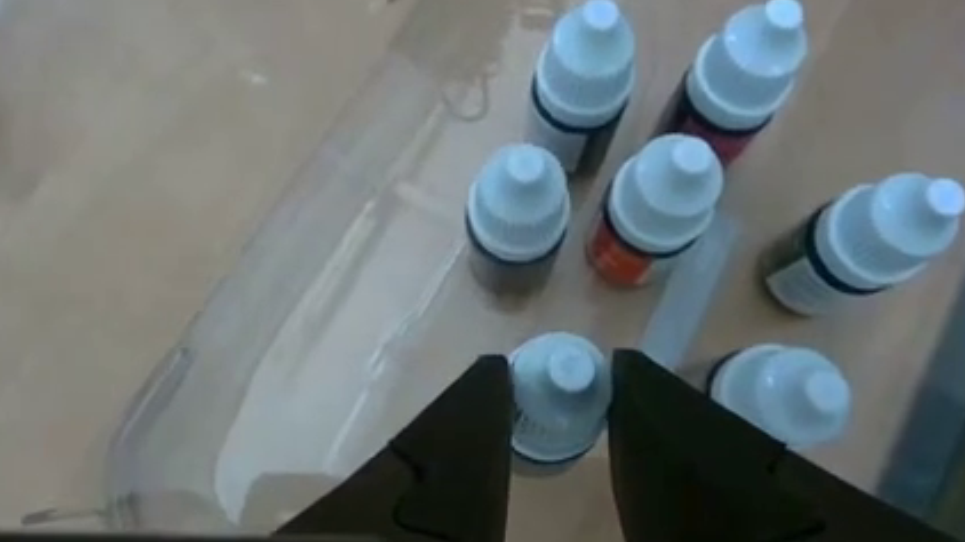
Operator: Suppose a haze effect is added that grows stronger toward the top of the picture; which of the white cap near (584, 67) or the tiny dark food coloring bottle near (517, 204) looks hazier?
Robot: the white cap
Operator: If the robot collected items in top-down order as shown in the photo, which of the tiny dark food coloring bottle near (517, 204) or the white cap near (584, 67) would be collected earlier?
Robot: the white cap
